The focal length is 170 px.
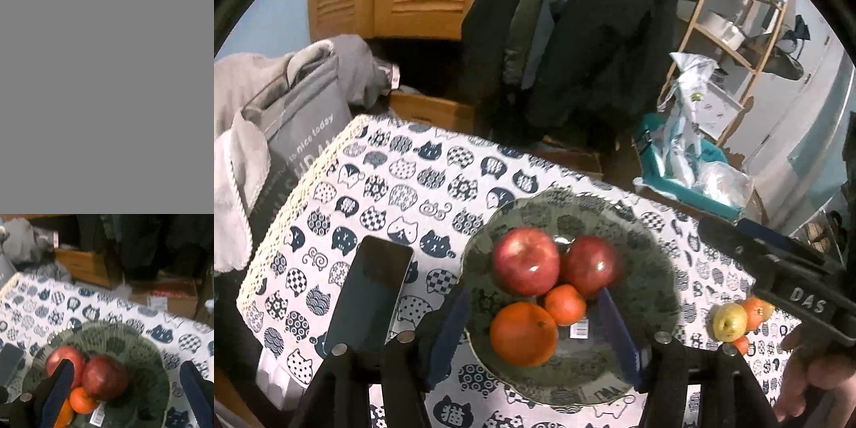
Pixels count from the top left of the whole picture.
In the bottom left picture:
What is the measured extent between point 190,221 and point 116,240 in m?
0.243

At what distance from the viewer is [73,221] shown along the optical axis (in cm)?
79.0

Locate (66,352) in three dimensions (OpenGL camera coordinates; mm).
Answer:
(-66, -50, -272)

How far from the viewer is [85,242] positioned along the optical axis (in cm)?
57.1

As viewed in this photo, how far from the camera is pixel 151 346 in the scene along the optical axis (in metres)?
0.280

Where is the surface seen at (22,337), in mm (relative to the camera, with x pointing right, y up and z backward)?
(-204, -41, -386)

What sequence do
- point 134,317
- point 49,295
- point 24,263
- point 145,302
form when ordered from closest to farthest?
point 134,317, point 49,295, point 145,302, point 24,263

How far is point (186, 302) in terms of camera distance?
60.3 centimetres

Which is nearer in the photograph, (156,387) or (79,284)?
(156,387)

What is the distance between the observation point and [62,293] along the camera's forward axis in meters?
0.406

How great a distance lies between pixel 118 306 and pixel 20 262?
604 mm

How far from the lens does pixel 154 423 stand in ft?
0.711

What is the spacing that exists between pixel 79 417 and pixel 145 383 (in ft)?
0.415

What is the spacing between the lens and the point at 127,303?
1.145 ft

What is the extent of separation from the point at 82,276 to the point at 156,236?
52.9 centimetres

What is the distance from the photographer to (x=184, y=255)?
0.502 meters

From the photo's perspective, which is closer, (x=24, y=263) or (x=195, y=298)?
(x=195, y=298)
